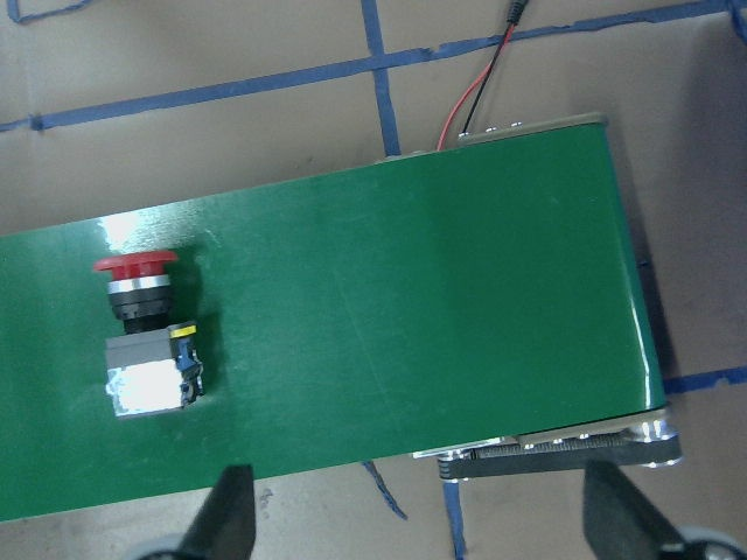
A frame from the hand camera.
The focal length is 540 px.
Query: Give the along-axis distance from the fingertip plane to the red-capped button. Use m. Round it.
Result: 0.12
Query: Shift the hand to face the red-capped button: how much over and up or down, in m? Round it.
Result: left 0.13, up 0.05
